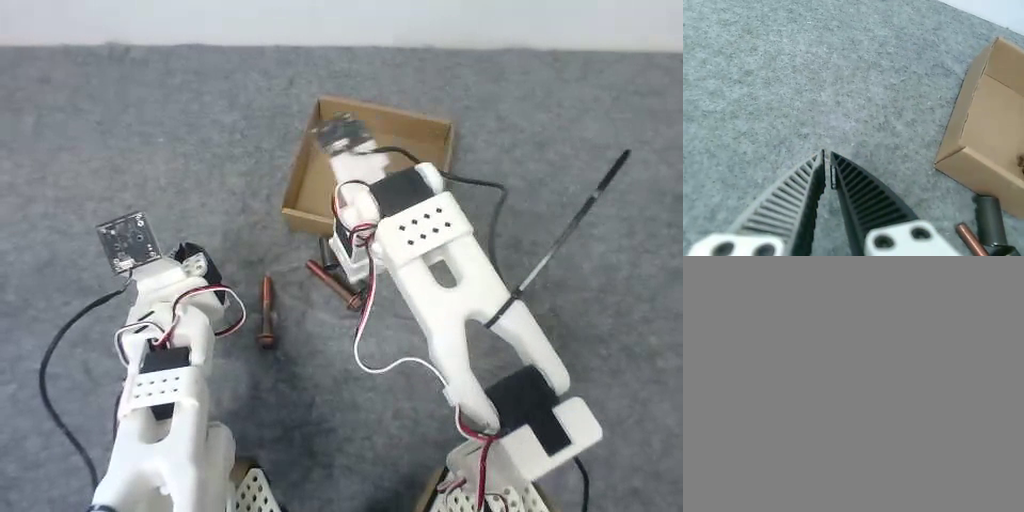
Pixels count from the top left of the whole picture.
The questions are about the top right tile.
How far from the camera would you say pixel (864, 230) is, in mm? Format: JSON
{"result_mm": 86}
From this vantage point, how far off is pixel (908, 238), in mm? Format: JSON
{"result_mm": 77}
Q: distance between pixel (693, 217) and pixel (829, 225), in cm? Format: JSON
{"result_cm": 9.0}
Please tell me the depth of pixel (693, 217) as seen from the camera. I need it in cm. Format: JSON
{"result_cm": 16.0}
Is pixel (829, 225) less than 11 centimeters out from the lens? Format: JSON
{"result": false}
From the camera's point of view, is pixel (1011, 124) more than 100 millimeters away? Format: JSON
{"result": true}
